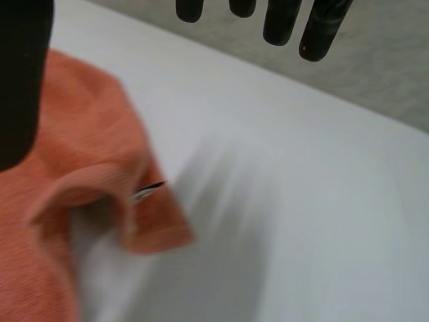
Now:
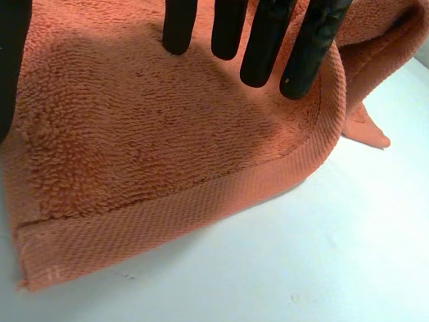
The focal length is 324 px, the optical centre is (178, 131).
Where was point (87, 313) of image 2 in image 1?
out of view
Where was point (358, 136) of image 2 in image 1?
[164, 245]
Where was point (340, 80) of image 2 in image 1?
[64, 267]
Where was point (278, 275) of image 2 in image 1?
out of view
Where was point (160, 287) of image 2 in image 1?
out of view
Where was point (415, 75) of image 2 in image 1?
[267, 95]
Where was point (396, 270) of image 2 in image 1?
out of view
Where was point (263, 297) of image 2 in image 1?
out of view
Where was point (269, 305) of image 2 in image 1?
out of view
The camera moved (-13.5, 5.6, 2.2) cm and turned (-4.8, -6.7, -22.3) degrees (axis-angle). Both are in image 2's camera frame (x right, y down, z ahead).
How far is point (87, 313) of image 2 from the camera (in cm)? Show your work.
Same point in image 1: out of view, so can't triangulate
Depth ≈ 9.1 cm
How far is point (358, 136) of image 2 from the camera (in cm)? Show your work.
Same point in image 1: (164, 245)
Lens distortion: small
Without the rotation = (164, 245) rotated by (4.8, 6.7, 22.3) degrees = (165, 209)
Shift in x = 165 - 358 = -193 px
Pixels from centre = 165 - 178 = -13 px
Depth = (focal length * move right - pixels from centre * move ahead) / shift = (324 * (-13.5) - (-13) * 2.2) / (-193) = (-4374 - (-28.6)) / (-193) = -4345.4 / (-193) = 22.5 cm
